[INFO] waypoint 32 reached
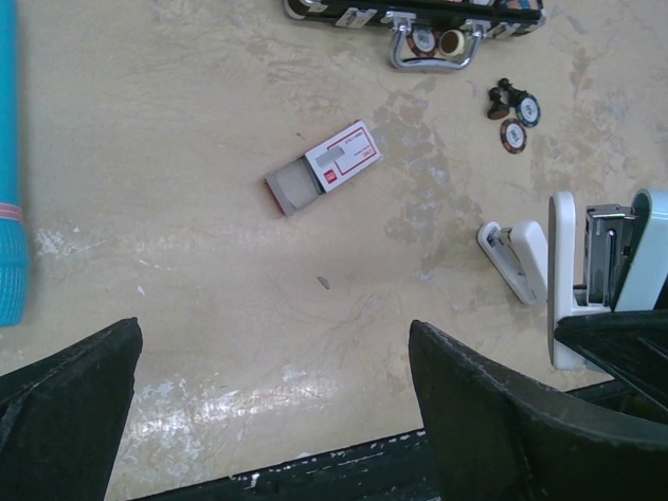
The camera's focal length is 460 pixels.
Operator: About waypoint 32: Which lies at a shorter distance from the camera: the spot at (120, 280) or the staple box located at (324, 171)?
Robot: The spot at (120, 280)
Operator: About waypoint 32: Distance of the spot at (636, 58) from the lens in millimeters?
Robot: 655 mm
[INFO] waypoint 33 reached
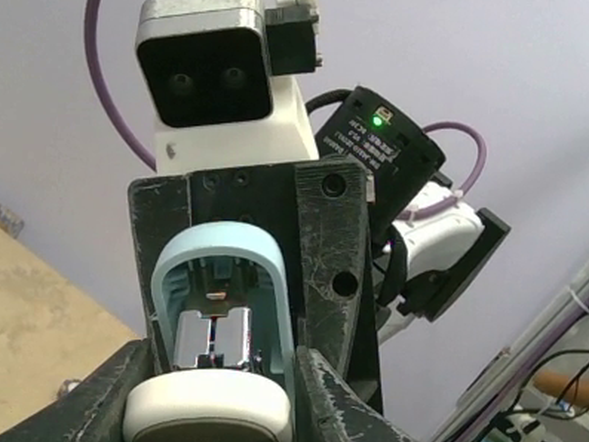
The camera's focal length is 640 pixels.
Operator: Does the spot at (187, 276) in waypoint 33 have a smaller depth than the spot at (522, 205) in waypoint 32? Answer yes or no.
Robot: Yes
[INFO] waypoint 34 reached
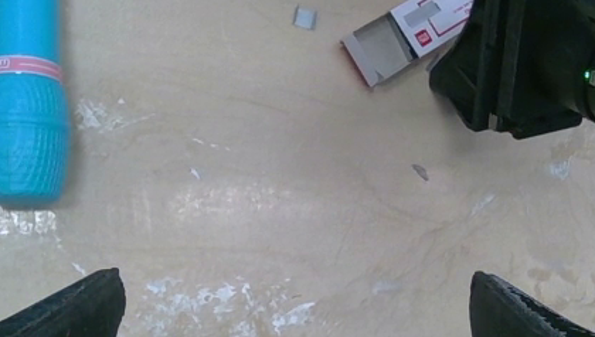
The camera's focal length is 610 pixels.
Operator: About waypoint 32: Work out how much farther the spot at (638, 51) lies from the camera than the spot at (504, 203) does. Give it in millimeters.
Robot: 157 mm
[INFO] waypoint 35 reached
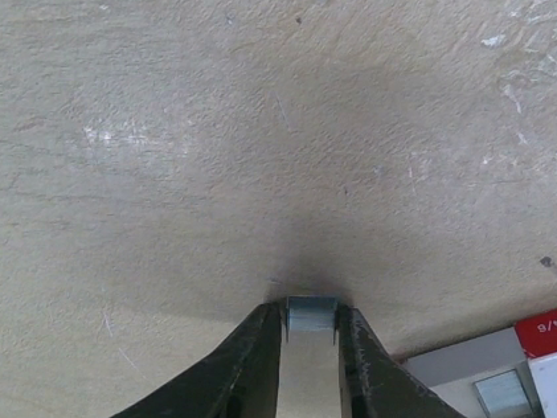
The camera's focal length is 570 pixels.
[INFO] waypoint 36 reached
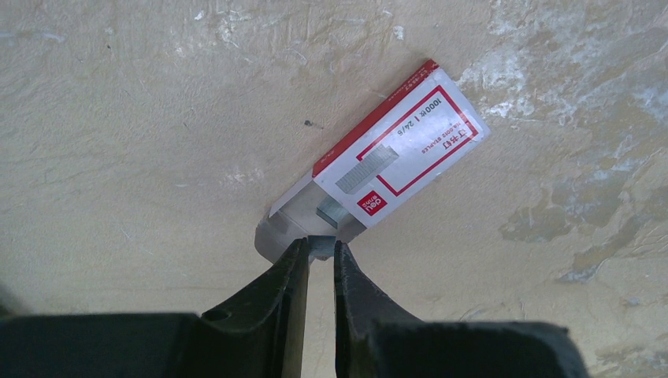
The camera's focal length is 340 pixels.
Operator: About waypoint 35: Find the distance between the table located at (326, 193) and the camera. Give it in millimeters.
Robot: 131 mm
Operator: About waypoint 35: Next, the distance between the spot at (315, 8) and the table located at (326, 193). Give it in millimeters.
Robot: 41 mm
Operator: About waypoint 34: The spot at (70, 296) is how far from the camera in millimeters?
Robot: 123 mm
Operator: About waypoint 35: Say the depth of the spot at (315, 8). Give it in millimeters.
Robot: 112 mm
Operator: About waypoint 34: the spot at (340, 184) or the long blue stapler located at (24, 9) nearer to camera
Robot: The long blue stapler located at (24, 9)
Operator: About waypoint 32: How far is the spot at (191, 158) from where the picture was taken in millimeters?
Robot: 334 mm
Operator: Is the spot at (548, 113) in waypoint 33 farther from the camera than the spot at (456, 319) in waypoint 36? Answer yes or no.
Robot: Yes
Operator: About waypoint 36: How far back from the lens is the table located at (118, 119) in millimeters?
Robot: 146 mm
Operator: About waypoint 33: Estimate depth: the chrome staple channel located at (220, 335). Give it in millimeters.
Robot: 127 mm
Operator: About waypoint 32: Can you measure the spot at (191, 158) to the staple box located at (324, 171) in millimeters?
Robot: 107 mm
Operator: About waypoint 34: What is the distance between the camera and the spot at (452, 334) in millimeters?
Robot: 388 mm
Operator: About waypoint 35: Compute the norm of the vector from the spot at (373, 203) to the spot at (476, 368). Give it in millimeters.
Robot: 55 mm
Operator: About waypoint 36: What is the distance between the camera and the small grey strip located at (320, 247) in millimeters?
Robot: 154 mm
